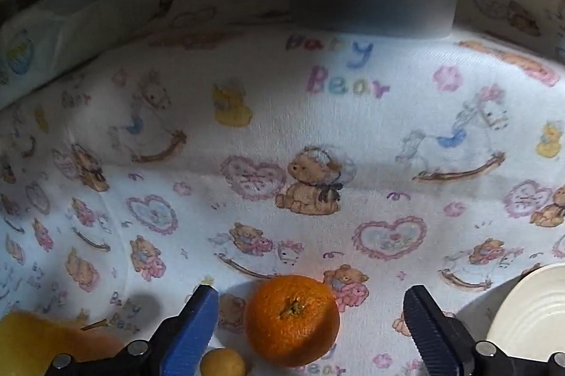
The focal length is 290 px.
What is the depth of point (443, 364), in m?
0.071
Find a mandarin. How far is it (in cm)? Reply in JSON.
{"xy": [292, 319], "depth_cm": 13.0}
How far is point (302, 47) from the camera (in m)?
0.088
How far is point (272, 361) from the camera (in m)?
0.133
